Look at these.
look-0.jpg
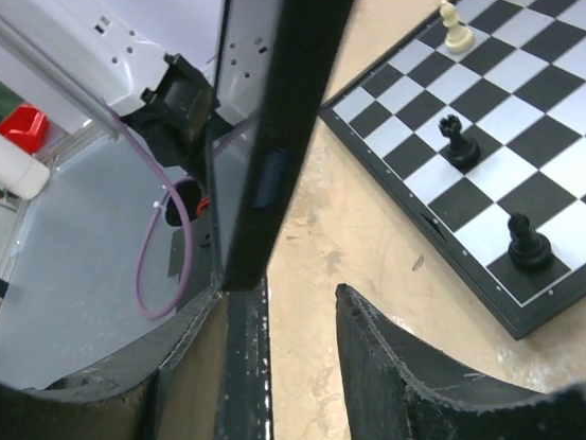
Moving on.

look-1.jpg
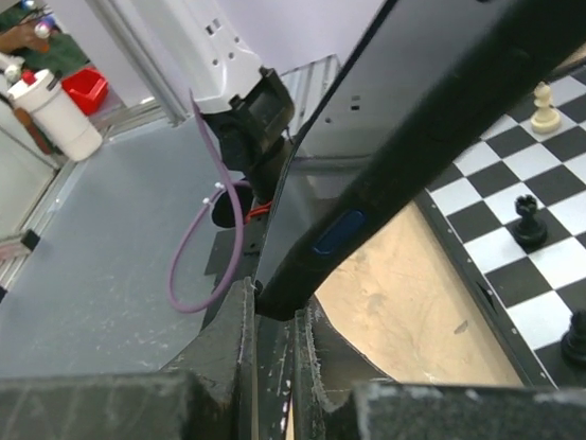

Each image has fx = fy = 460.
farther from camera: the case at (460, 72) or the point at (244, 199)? The point at (244, 199).
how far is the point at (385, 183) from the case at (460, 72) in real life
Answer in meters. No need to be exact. Roughly 0.02 m.
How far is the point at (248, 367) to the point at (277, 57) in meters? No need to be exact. Roughly 0.74 m.
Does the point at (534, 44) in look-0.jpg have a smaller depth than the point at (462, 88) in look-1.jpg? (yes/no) No.
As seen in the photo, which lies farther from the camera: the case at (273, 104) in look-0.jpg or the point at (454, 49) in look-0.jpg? The point at (454, 49) in look-0.jpg.
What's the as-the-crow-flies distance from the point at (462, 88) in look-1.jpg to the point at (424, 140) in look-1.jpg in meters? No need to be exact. Roughly 0.01 m.
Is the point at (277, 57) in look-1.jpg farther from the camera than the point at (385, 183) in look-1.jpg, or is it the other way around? The point at (277, 57) in look-1.jpg.
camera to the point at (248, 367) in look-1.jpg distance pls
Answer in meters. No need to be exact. Roughly 0.08 m.
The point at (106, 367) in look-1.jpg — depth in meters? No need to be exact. Roughly 0.48 m.
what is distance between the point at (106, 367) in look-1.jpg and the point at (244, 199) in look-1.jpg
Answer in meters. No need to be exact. Roughly 0.26 m.
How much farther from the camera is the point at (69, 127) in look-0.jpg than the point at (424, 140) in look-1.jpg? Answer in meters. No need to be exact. 1.01 m.
